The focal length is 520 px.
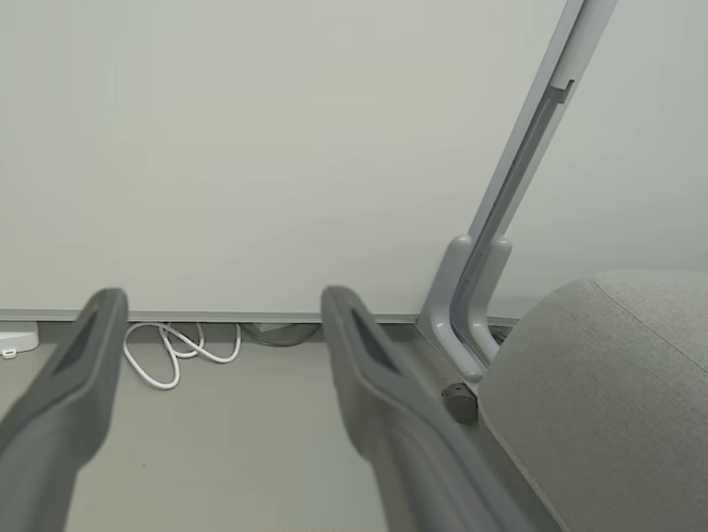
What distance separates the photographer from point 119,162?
630 millimetres

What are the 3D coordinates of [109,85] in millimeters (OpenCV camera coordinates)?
(-288, -218, 578)

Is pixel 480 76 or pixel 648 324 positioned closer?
pixel 648 324

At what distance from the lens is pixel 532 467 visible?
2.117 feet

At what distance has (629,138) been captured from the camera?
36.39 inches

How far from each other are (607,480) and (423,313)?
18.08 inches

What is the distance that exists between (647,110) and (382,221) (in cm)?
44.6

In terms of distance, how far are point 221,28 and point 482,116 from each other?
15.67 inches

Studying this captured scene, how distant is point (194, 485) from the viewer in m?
0.63

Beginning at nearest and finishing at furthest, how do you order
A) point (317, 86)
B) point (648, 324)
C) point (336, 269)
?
point (648, 324) → point (317, 86) → point (336, 269)

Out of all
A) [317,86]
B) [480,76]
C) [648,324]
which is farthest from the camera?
[480,76]

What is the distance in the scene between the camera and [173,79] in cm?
60.5

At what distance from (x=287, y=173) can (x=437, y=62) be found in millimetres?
244

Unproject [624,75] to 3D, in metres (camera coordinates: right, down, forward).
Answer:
(0.393, -0.282, 0.852)

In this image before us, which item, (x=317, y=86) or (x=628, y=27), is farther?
(x=628, y=27)

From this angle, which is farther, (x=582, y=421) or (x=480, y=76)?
(x=480, y=76)

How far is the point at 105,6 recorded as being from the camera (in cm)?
53.5

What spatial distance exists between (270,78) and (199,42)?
0.10 m

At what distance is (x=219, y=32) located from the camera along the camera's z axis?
599 mm

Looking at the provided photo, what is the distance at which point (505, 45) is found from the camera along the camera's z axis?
75.3 cm

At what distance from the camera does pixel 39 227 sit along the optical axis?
24.90 inches

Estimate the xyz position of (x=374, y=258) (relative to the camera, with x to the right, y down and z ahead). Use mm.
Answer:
(32, -13, 874)

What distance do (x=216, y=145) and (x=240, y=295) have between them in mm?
252
